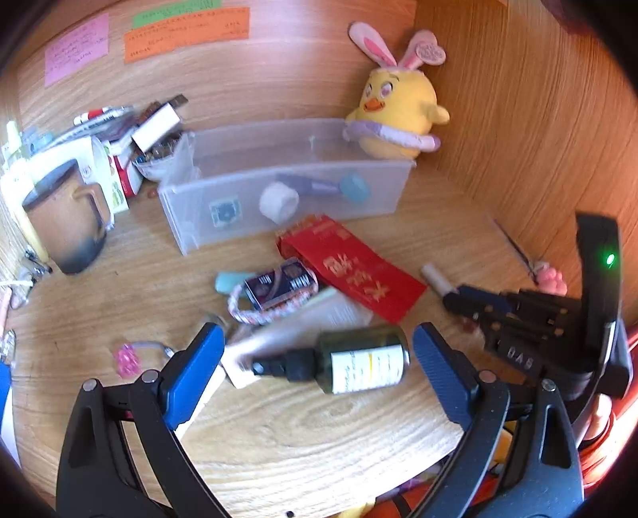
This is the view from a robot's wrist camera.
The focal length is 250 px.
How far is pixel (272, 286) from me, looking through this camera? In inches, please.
Pixel (272, 286) is at a depth of 7.0 in.
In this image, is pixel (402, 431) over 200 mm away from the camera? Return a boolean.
false
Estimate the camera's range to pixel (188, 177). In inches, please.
The distance from the camera to pixel (188, 177) is 10.9 in.
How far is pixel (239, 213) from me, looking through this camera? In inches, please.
Measured from the camera, pixel (239, 213) is 8.7 in away.
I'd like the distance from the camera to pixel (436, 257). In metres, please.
From the viewpoint of this photo, pixel (436, 257) is 0.248 m away.
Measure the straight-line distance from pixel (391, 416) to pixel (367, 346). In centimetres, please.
The vector from pixel (391, 416) to pixel (367, 346) has a length of 6.2 cm.
